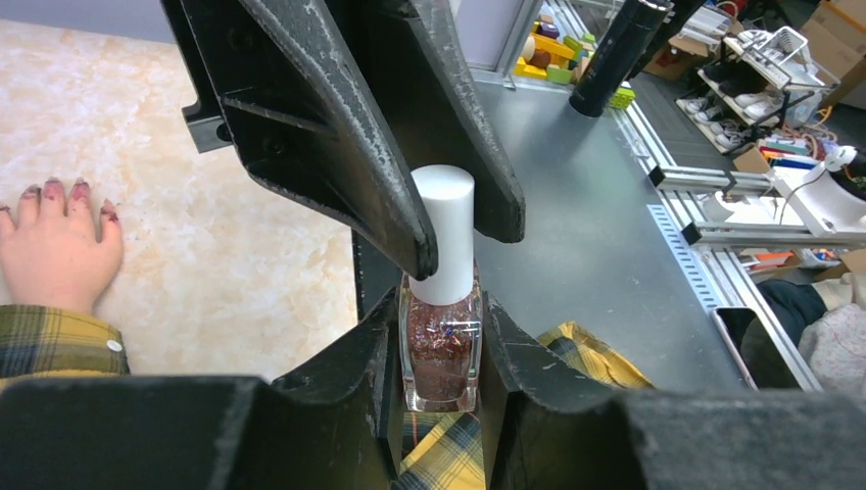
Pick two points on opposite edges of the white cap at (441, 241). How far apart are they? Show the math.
True size ≈ 3.3 cm
Edges: (441, 305), (443, 165)
Apparent size = √((443 − 441)² + (305 − 165)²) = 140 px
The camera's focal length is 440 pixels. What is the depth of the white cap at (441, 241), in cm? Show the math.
Distance = focal length × true size / apparent size = 440 × 3.3 / 140 = 10.4 cm
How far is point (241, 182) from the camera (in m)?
0.53
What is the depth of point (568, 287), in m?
0.56
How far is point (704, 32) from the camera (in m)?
2.69
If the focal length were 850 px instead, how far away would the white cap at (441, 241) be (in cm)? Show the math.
Distance = focal length × true size / apparent size = 850 × 3.3 / 140 = 20.0 cm
